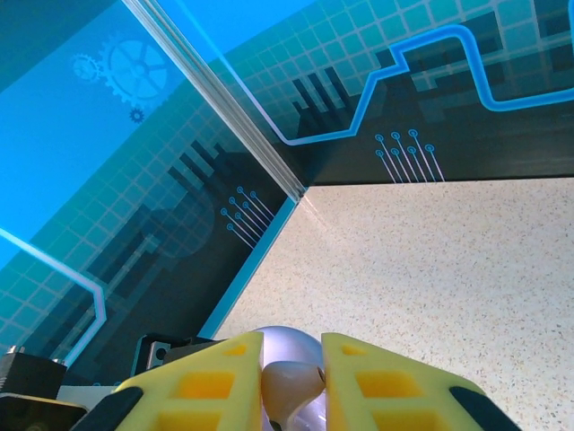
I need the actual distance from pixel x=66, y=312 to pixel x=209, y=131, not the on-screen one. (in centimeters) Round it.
49 cm.
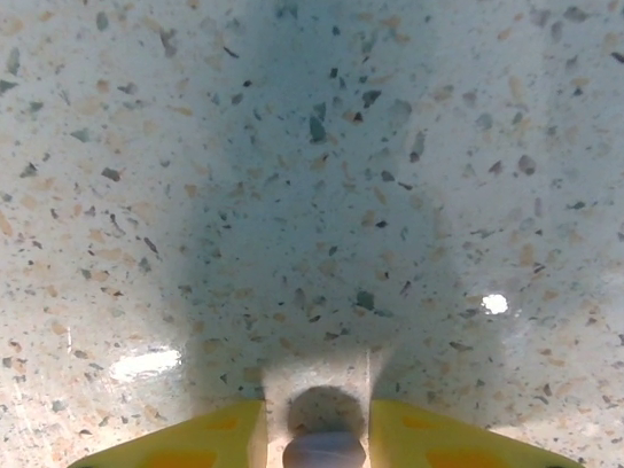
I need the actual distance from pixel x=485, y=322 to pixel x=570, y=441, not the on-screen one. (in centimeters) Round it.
4 cm.
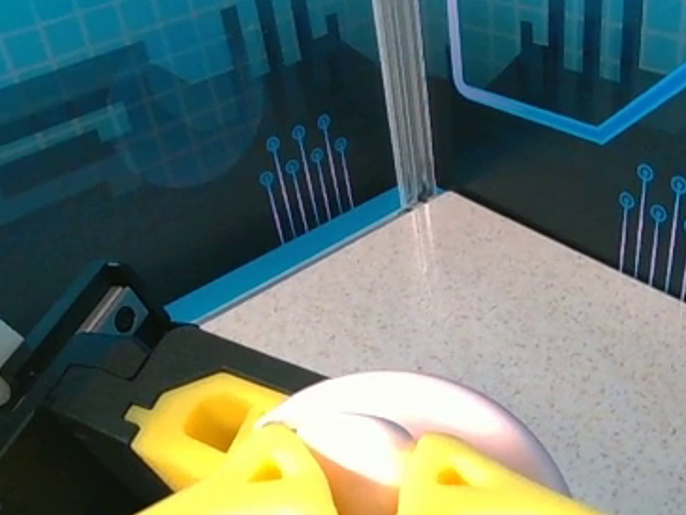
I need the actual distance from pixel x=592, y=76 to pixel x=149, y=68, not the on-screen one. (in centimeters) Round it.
45 cm.
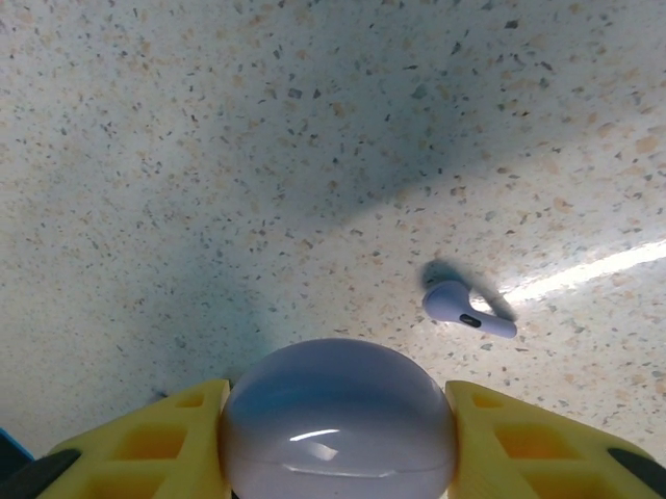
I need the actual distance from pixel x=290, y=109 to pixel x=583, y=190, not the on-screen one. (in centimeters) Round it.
9 cm.
